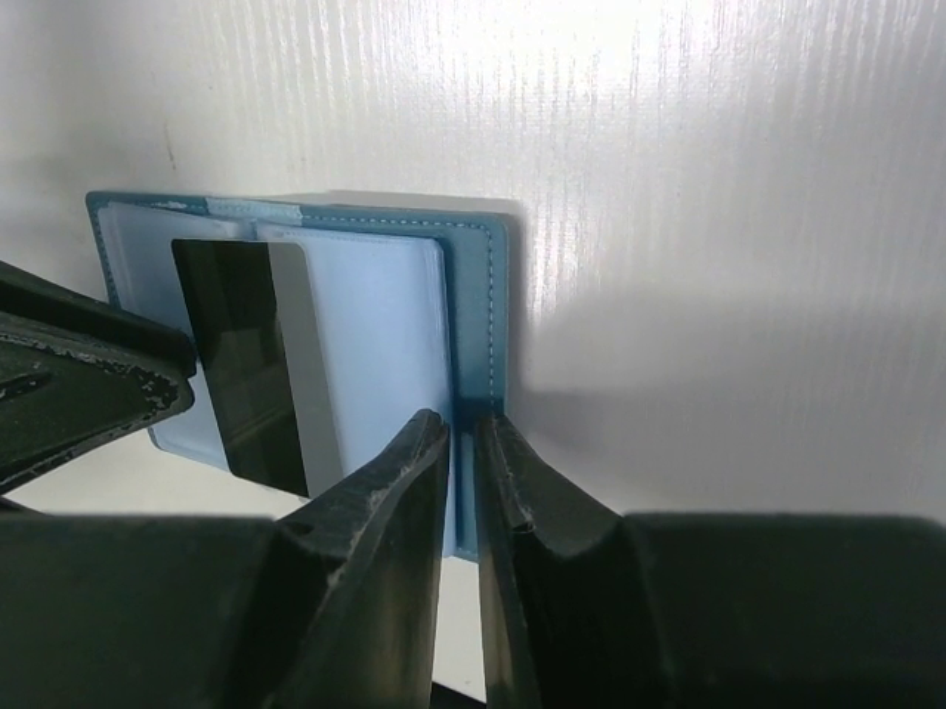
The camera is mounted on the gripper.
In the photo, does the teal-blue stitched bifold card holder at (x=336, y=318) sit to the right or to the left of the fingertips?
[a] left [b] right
a
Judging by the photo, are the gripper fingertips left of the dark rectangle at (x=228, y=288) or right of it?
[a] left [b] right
b
